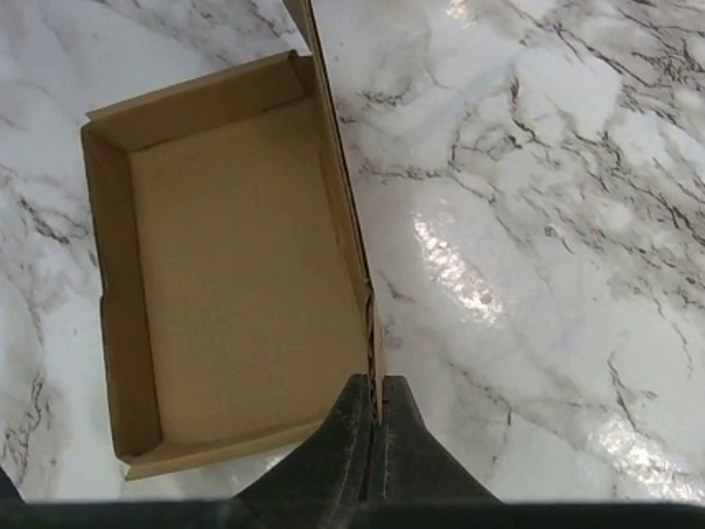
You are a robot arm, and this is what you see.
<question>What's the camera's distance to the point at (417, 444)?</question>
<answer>Approximately 9.9 centimetres.</answer>
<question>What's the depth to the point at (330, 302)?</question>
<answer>Approximately 23.4 centimetres.</answer>
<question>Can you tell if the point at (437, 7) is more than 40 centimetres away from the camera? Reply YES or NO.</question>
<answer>NO.</answer>
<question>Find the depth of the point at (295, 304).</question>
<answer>Approximately 23.7 centimetres.</answer>
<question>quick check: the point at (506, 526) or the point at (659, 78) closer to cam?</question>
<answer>The point at (506, 526).</answer>
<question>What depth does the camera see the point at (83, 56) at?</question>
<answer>Approximately 28.9 centimetres.</answer>
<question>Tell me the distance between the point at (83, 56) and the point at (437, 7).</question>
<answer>Approximately 15.1 centimetres.</answer>
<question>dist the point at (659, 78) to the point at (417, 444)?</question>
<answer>Approximately 19.8 centimetres.</answer>
